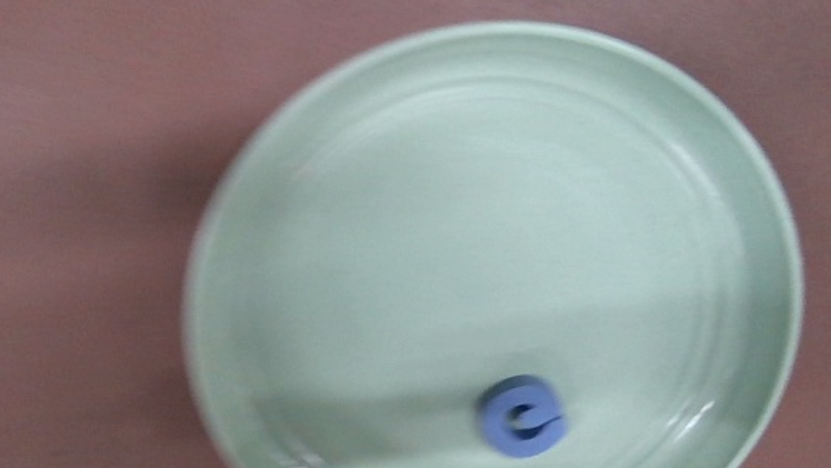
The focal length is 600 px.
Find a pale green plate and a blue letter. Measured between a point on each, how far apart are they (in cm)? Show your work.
Pale green plate: pixel (353, 128), depth ~ 19.1 cm
Blue letter: pixel (520, 416), depth ~ 22.1 cm
Offset in the image plane ~ 11.5 cm
Depth offset = 22.1 - 19.1 = 3.0 cm
Distance = sqrt(offset in the image plane**2 + depth offset**2) = sqrt(11.5**2 + 3.0**2) = 11.9 cm
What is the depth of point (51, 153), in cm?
20.1
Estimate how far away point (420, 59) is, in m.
0.172
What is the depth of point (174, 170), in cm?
20.2
